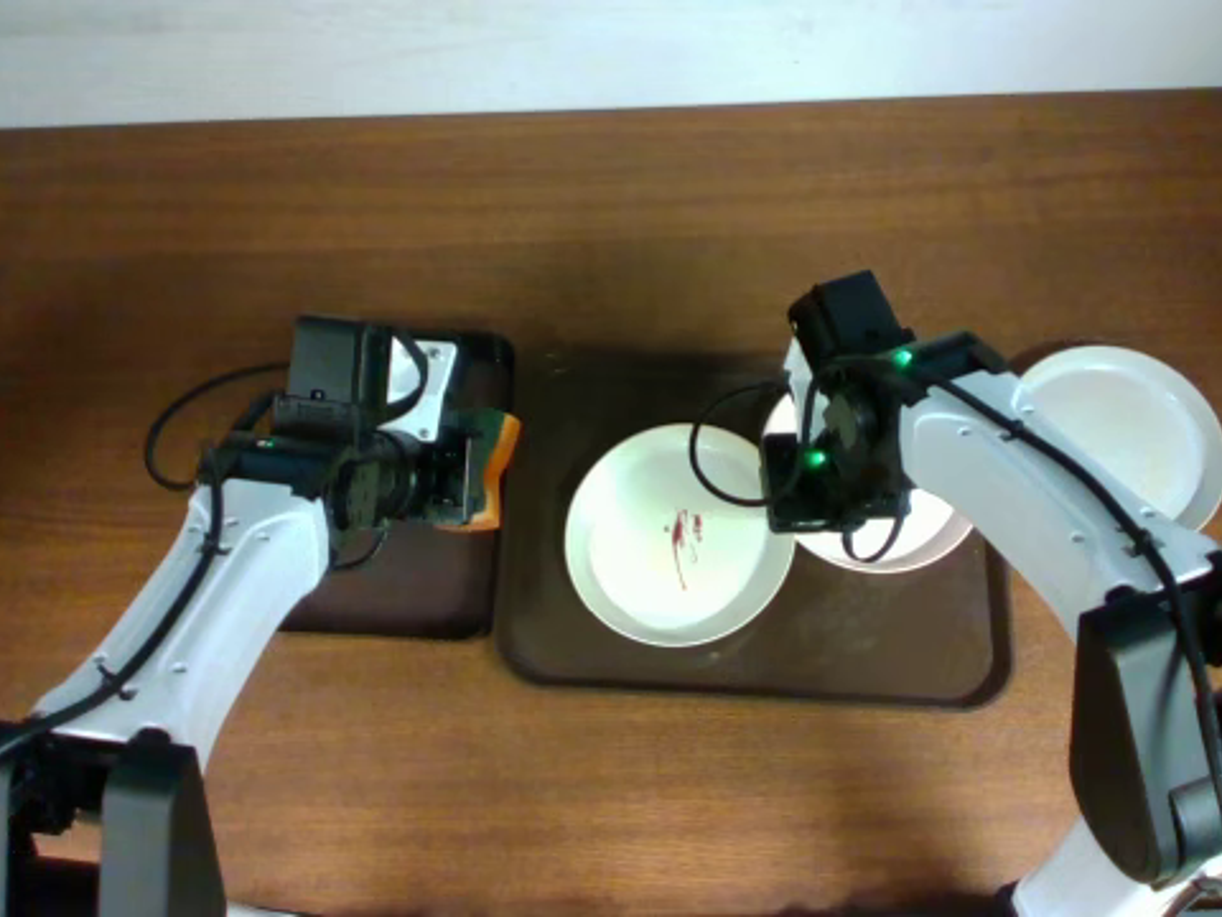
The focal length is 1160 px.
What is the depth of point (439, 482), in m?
0.780
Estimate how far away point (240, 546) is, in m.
0.552
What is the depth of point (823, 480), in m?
0.774
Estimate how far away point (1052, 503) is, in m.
0.531
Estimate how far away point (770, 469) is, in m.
0.799
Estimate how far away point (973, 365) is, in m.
0.629
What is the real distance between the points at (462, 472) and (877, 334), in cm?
28.3
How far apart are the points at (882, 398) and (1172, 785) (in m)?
0.251
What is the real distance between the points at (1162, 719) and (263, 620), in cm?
39.6
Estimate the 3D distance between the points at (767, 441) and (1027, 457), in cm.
26.5
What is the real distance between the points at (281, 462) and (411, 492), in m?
0.154
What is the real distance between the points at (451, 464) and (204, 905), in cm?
35.9
